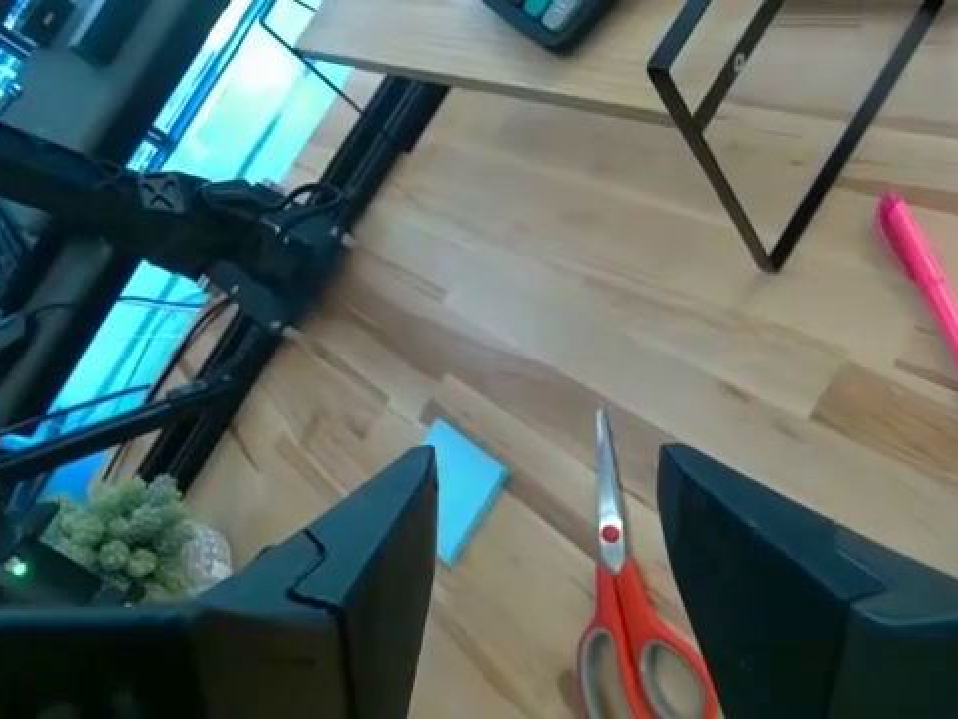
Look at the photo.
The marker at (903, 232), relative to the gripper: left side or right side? Right.
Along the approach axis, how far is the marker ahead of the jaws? Approx. 257 millimeters.
